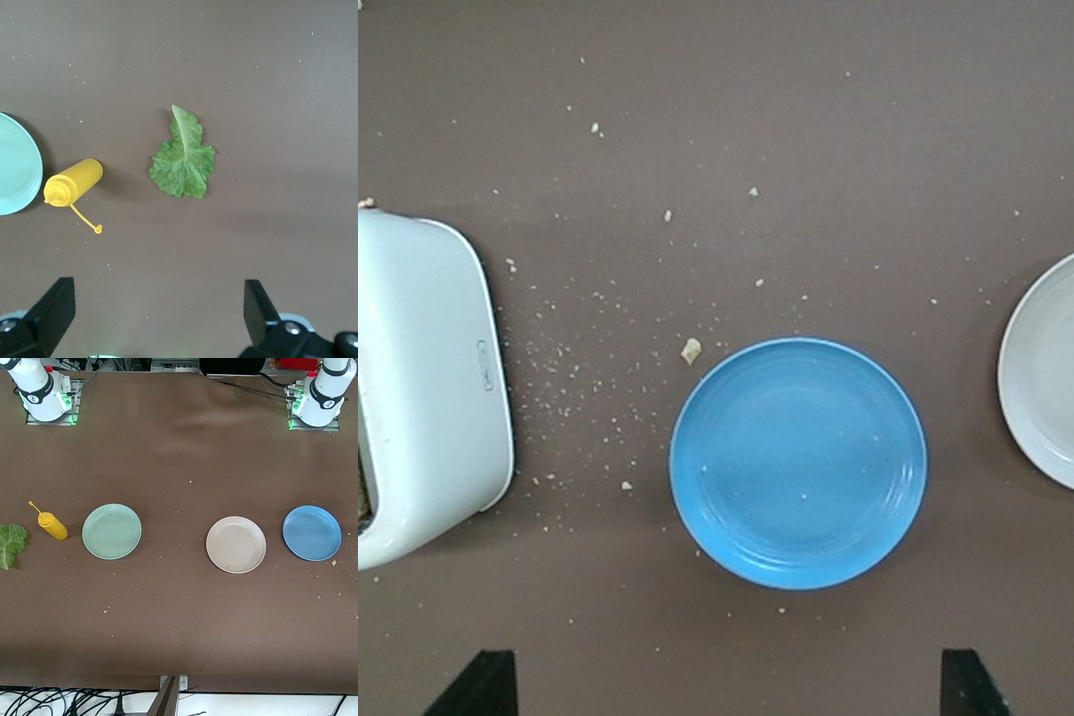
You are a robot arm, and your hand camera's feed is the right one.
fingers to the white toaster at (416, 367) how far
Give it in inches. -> roughly 13.8 inches
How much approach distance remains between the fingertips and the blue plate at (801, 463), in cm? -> The blue plate at (801, 463): 40.6 centimeters.
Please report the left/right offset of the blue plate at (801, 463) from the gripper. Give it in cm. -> Around 2.9 centimeters right.
